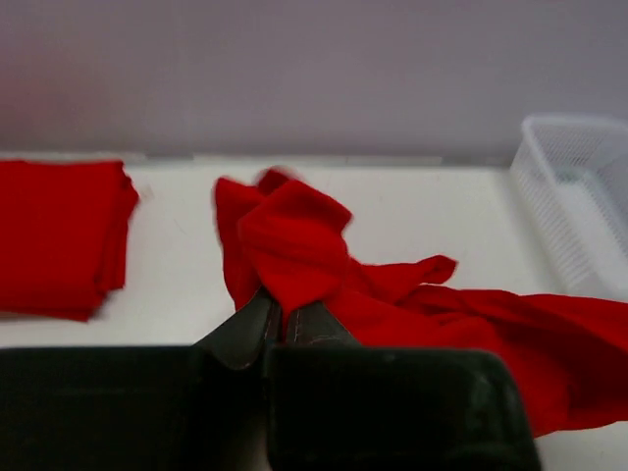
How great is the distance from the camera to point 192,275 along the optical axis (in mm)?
534

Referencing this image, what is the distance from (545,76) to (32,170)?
76.5 centimetres

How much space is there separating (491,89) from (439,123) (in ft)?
0.306

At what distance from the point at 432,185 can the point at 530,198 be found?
0.173m

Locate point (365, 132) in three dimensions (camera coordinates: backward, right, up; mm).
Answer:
(-665, 102, 183)

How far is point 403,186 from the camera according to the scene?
2.248 ft

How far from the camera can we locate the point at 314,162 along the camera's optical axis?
684 millimetres

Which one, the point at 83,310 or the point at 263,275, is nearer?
the point at 263,275

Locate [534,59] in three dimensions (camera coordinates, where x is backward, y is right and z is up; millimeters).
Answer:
(-574, 343, 271)

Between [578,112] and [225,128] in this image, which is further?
[578,112]

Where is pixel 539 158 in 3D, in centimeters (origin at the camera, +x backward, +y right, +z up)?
(-63.2, 38.5, 13.4)

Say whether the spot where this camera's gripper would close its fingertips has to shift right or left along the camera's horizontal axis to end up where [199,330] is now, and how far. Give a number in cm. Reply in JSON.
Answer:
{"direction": "left", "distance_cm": 13.3}

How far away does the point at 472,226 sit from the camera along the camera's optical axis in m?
0.668

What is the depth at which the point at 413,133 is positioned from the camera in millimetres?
682

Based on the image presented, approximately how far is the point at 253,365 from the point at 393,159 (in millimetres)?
699

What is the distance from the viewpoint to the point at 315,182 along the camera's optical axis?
2.155 ft

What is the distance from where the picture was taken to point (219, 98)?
56.1cm

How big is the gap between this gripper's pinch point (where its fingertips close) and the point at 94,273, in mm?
387

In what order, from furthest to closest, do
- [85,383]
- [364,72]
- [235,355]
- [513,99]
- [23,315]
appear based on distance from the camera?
1. [513,99]
2. [364,72]
3. [23,315]
4. [235,355]
5. [85,383]

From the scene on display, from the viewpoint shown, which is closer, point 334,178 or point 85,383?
point 85,383

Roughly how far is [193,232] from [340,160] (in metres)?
0.292

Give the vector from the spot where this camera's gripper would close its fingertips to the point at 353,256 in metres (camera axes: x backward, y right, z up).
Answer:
(-0.445, 0.078, -0.010)

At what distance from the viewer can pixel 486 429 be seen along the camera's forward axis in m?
0.030

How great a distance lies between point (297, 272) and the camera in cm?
13.1

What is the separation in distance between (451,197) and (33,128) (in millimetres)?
682

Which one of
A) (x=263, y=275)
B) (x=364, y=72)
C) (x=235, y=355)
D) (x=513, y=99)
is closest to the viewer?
(x=235, y=355)

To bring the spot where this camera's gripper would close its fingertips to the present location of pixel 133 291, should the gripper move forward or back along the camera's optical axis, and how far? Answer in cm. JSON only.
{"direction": "forward", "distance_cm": 36.1}
